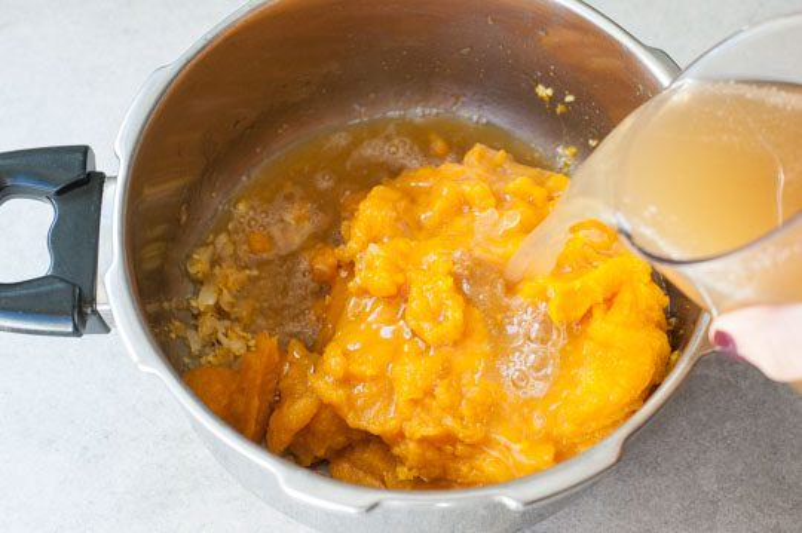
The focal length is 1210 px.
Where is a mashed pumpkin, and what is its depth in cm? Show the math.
Pixel: (438, 336)
Opposite edges: (184, 376), (666, 305)
Apparent size = √((666 − 184)² + (376 − 305)²) = 487 px
Actual size ≈ 20.0 cm
Depth = focal length × actual size / apparent size = 1210 × 20.0 / 487 = 49.7 cm
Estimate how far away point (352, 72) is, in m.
0.58
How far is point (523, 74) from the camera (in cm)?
57.5
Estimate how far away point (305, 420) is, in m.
0.50
